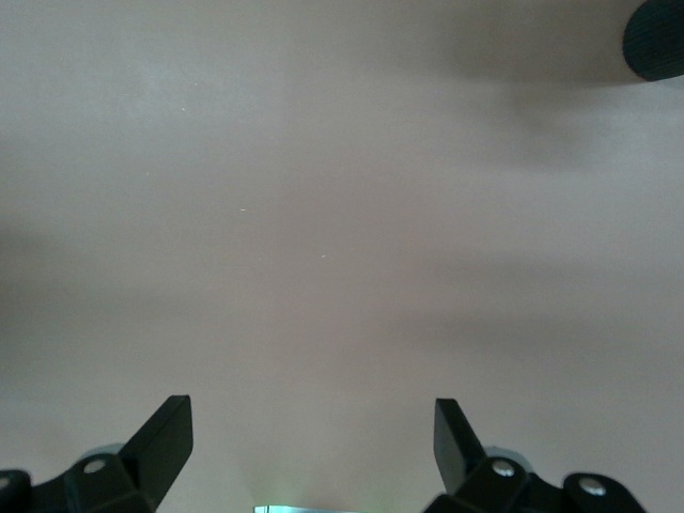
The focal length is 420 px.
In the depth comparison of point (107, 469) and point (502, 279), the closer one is point (107, 469).
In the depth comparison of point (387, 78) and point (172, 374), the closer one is point (387, 78).
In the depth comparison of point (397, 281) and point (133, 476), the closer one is point (133, 476).
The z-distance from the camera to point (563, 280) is 56.2 cm.
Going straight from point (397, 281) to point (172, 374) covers 35.5 cm.
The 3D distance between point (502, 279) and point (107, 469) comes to 53.5 cm.
